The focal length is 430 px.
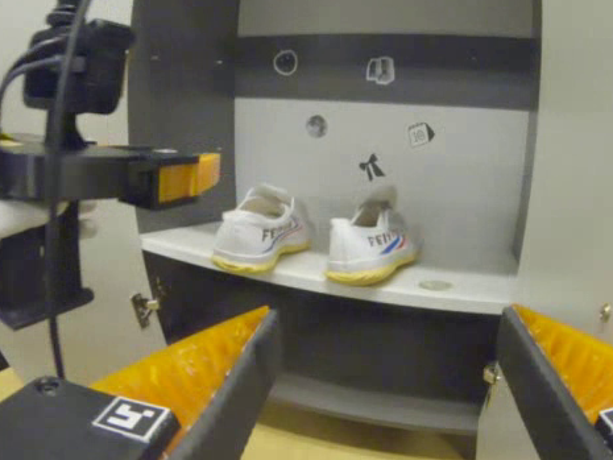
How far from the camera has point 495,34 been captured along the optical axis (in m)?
0.509

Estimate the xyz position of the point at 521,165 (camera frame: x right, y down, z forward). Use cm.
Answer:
(32.2, -10.3, 56.9)

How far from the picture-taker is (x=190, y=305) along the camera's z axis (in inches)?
26.52

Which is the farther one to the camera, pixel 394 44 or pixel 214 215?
pixel 214 215

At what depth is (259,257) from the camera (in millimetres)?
453

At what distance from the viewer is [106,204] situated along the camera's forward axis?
0.487 meters

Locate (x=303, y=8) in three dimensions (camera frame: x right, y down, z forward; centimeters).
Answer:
(-1.8, -41.0, 61.1)

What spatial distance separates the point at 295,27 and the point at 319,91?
13.4 cm

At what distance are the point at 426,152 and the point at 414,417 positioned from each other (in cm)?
43.9

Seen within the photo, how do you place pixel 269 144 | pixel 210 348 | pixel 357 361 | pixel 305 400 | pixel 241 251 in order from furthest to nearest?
pixel 269 144 → pixel 357 361 → pixel 305 400 → pixel 241 251 → pixel 210 348

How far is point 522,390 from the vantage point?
0.114 metres

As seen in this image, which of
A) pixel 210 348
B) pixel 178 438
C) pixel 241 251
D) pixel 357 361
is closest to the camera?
pixel 178 438

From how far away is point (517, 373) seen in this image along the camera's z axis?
121mm

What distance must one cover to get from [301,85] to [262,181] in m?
0.209

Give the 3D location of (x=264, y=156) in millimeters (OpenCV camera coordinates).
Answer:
(-77, -146, 742)

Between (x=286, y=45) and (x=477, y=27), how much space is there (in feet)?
1.045

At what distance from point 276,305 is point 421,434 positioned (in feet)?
1.178

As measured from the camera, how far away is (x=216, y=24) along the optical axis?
60.8cm

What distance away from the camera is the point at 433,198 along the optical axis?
647 millimetres

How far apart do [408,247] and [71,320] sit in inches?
16.97

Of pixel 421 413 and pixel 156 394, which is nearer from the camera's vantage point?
pixel 156 394

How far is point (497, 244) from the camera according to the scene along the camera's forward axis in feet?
2.076

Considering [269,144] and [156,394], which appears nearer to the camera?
[156,394]
